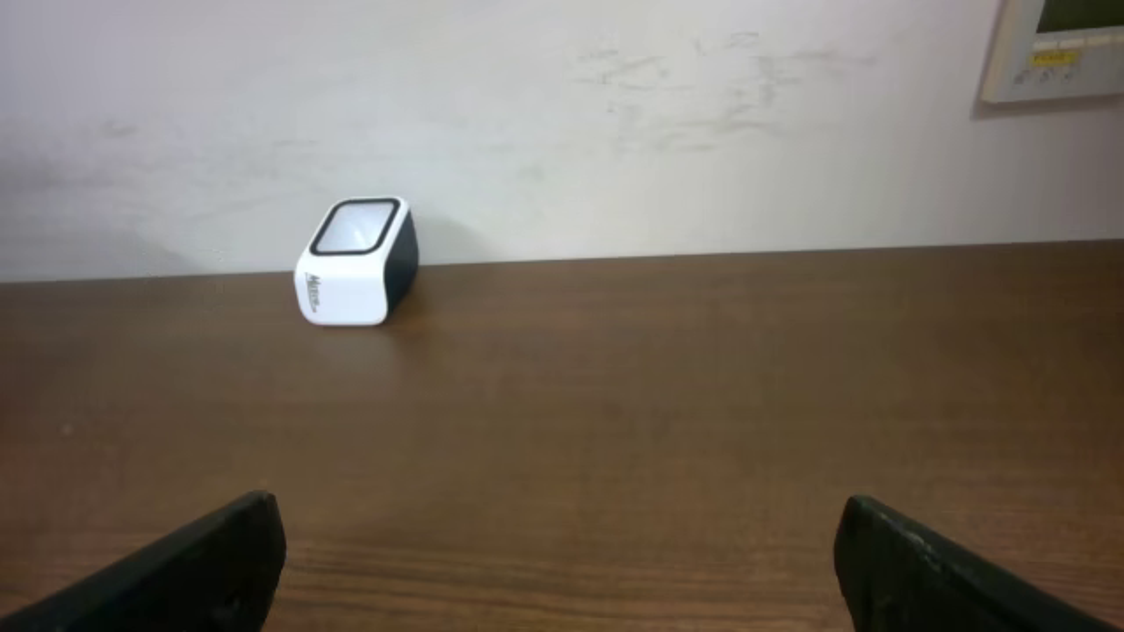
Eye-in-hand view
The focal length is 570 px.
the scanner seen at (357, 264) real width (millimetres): 116
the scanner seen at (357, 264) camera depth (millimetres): 517
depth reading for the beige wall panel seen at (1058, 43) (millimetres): 477
